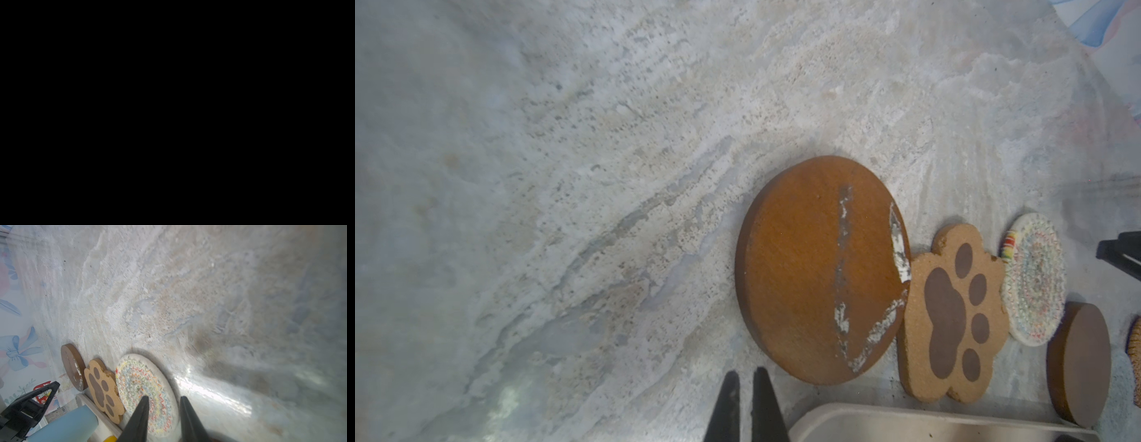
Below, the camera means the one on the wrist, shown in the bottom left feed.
Lining my fingers up with the light blue cup at (69,424) takes a sideways move of 199mm left.
Seen from the wrist camera, the light blue cup at (69,424) sits off the gripper axis vertically, at 189mm down.
In the gripper's forward direction, the gap from the tips to the light blue cup at (69,424) measures 89mm.
